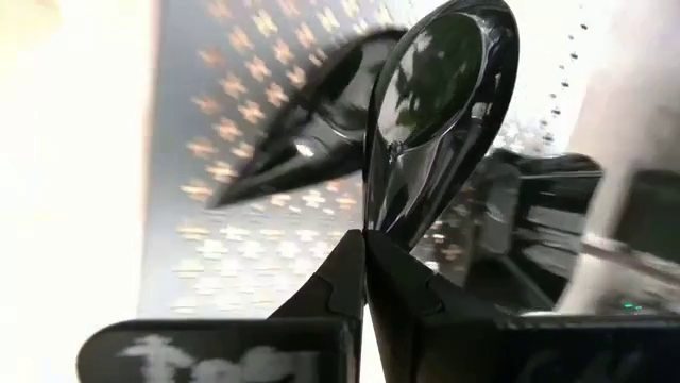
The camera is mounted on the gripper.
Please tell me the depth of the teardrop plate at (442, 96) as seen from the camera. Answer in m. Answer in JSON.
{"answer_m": 0.129}
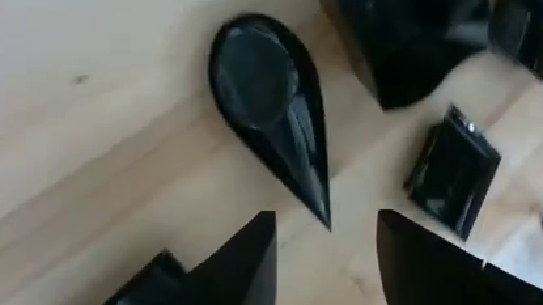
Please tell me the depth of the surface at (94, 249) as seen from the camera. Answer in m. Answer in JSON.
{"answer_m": 0.164}
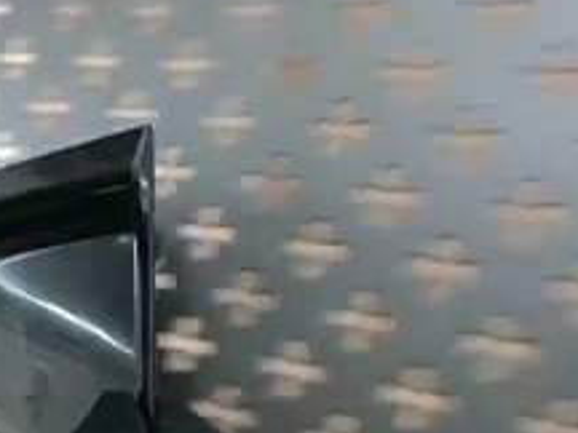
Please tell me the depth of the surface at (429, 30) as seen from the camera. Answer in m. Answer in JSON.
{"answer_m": 0.128}
